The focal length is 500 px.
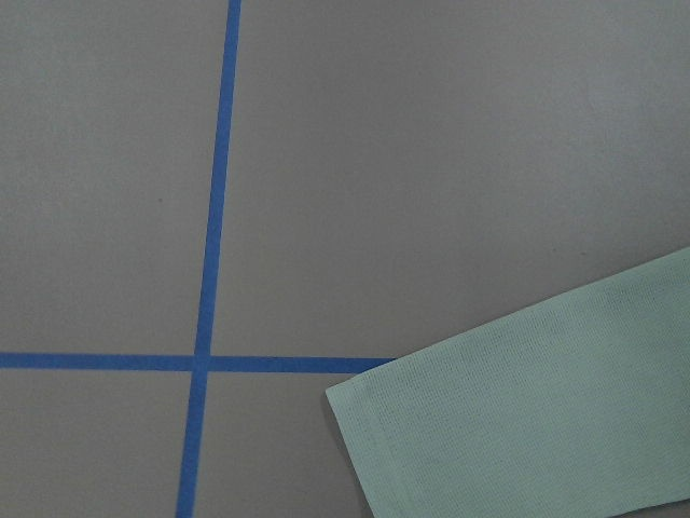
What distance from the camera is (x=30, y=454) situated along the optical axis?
0.298 meters

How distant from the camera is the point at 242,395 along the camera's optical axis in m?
0.313

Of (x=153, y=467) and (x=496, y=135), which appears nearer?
(x=153, y=467)

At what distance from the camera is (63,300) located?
0.326 m

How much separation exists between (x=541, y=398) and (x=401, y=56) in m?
0.271

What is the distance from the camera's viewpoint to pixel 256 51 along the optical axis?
0.389 m

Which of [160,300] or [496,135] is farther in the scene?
[496,135]

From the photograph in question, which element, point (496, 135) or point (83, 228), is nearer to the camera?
point (83, 228)

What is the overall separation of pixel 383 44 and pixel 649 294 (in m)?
0.268

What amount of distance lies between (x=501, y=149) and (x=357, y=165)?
0.109 meters

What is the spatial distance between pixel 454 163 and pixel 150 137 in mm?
222

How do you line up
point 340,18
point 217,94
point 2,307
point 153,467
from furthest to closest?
1. point 340,18
2. point 217,94
3. point 2,307
4. point 153,467

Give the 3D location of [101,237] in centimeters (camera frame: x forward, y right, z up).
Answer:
(34.0, -16.5, 1.6)

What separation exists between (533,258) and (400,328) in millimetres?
106

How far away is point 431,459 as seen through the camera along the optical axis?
12.02 inches

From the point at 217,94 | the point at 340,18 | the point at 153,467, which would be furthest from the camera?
the point at 340,18

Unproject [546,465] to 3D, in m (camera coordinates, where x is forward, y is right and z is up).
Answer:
(0.308, 0.123, -0.125)

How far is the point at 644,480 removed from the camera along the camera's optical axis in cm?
30.7

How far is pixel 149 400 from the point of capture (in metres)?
0.310

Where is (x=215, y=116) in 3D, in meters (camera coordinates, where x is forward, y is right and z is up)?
(0.371, -0.096, 0.108)

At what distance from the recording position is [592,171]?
1.217 ft

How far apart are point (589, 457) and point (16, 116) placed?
45.5cm

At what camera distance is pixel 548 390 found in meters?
0.322
